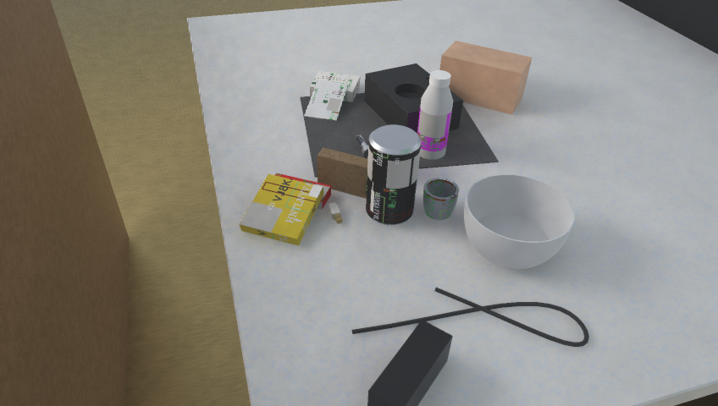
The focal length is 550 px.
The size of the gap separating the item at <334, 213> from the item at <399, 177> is 1.4 inches.
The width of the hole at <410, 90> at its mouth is 2.1 inches.
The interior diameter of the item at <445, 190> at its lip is 1.6 inches.
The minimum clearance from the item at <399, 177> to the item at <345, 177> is 0.3 inches.
